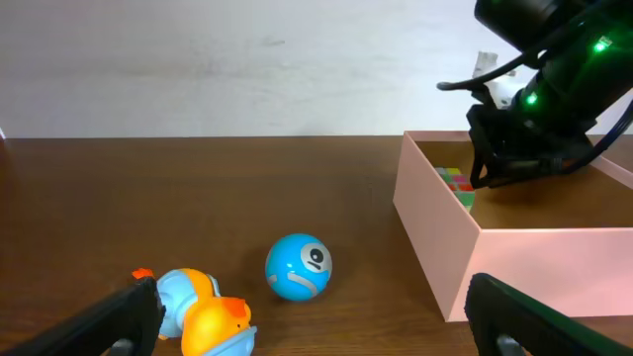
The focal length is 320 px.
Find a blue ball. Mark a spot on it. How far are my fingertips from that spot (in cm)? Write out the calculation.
Where the fingertips would meet: at (314, 292), depth ≈ 9.5 cm
Blue ball: at (298, 260), depth ≈ 26.0 cm
Forward = object depth − fingertip depth = 26.0 − 9.5 = 16.5 cm
Right of the fingertips ≈ -1.5 cm
Down from the fingertips ≈ 3.3 cm
Straight-line distance = √(forward² + right² + down²) = √(16.5² + (-1.5)² + 3.3²) = 16.9 cm
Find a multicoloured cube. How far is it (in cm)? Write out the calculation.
Pixel: (456, 179)
Edges: (446, 168), (473, 202)
Size in pixels = √((473 − 446)² + (202 − 168)²) = 43 px
Actual size ≈ 5.2 cm
Distance = focal length × actual size ÷ size in pixels = 320 × 5.2 ÷ 43 = 38.7 cm
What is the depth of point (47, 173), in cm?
48.5
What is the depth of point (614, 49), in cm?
20.6
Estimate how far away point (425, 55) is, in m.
0.558
